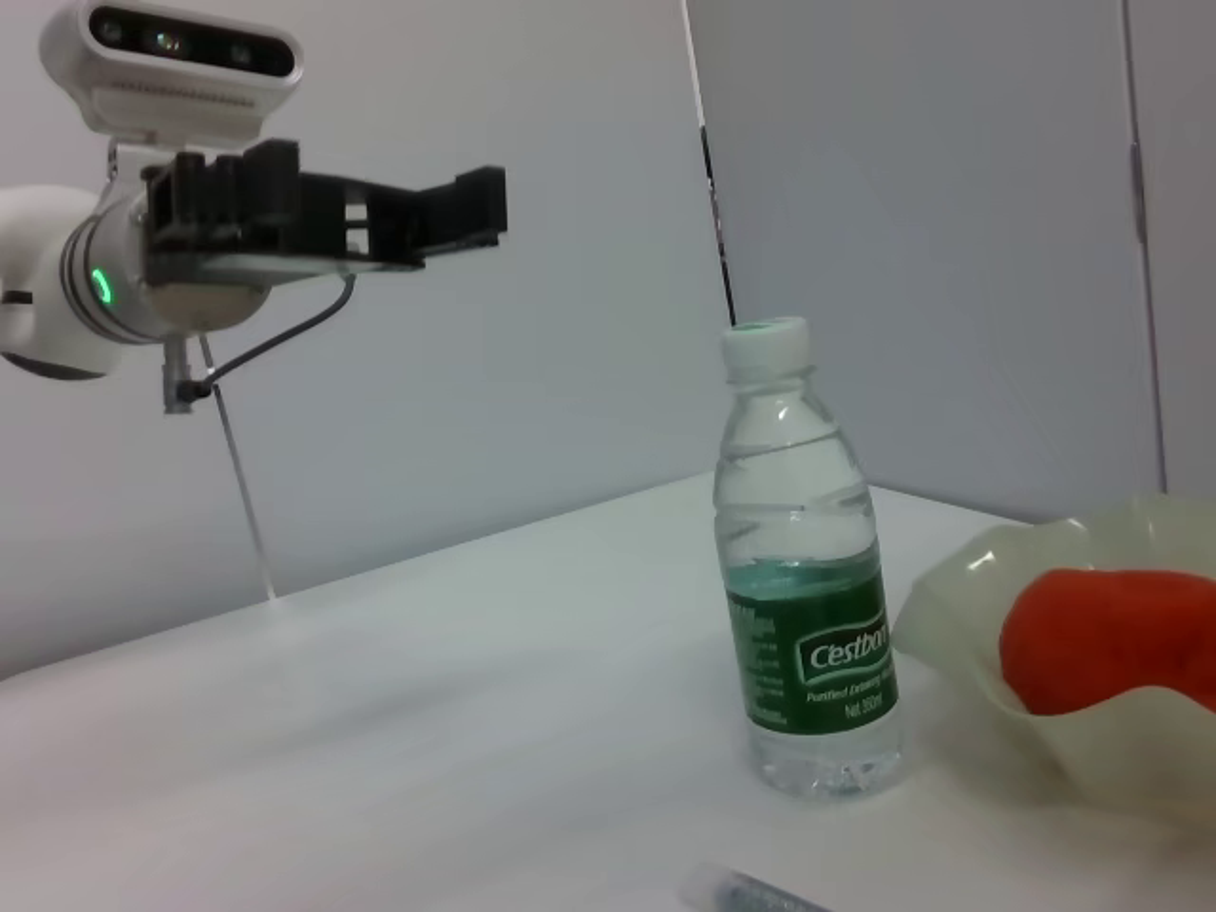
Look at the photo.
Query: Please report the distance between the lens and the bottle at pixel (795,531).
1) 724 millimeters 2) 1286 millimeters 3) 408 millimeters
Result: 3
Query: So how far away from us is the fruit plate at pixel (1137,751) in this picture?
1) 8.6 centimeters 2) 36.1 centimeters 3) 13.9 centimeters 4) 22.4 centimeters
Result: 2
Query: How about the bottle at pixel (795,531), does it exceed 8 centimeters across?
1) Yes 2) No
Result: 2
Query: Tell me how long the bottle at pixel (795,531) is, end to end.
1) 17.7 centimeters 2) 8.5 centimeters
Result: 1
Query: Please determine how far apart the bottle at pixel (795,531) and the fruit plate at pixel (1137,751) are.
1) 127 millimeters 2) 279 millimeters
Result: 1
